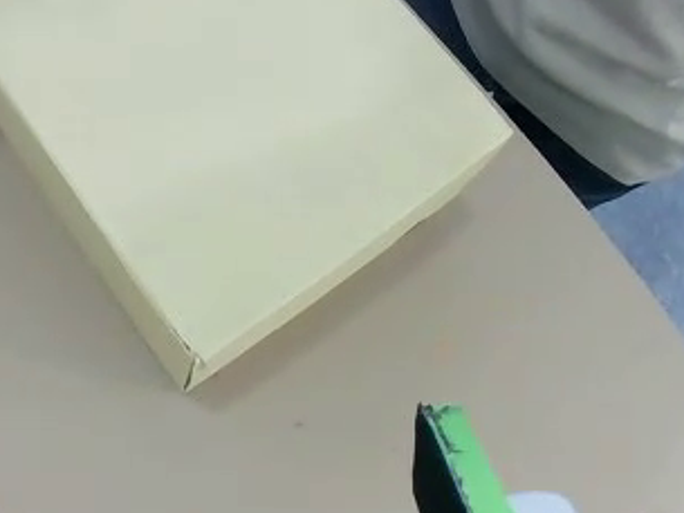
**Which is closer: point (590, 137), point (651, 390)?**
point (651, 390)

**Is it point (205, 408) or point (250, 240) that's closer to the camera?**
point (250, 240)

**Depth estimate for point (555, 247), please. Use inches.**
22.5

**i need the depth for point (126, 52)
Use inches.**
16.2

